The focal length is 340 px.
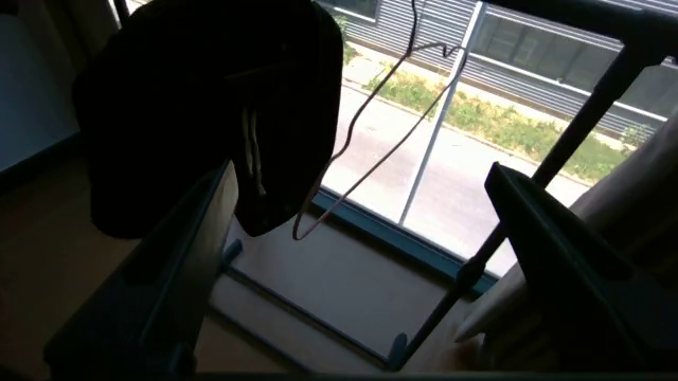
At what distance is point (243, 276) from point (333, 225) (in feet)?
1.292

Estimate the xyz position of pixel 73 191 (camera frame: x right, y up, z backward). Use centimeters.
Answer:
(-117.9, 0.4, -151.0)

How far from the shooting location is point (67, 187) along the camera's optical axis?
152.0 centimetres

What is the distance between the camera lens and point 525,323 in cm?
99.5

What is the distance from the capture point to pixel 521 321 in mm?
1002

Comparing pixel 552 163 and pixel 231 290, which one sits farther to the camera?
pixel 231 290

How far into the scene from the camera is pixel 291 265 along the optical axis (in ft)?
4.098

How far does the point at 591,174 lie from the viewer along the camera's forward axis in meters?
0.955

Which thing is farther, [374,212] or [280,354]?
[374,212]

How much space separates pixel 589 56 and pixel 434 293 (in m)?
0.851

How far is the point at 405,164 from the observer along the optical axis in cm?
128.2

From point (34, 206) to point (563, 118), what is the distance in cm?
197.3

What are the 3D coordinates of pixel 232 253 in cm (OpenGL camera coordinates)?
(-38.7, -22.8, -126.3)

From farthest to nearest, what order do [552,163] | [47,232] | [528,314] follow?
[47,232] > [528,314] > [552,163]

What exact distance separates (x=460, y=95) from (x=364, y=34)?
33.8 centimetres

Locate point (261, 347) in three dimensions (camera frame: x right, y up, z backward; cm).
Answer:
(-24.4, -49.7, -108.8)

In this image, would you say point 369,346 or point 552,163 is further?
point 369,346

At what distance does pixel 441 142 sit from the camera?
3.732 ft

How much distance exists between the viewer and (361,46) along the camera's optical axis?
3.491 feet

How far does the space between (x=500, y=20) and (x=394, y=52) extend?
11.75 inches

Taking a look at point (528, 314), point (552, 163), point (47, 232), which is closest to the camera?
point (552, 163)

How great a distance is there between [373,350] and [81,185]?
145.8cm

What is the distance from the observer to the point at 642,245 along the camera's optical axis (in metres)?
0.652
